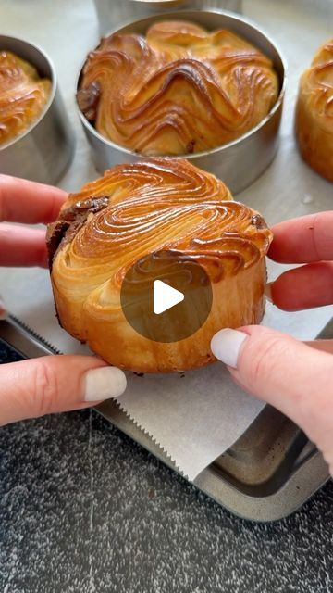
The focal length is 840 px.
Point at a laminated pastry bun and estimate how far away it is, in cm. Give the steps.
Position in the image: (153, 229)
Edges: (53, 279), (269, 233)
Apparent size = sqrt((269 - 53)**2 + (279 - 233)**2) = 221 px
Actual size ~ 9.0 cm
Depth = focal length * actual size / apparent size = 840 * 9.0 / 221 = 34.2 cm
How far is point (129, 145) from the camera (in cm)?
44.0
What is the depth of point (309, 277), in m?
0.388
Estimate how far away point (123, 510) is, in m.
0.365
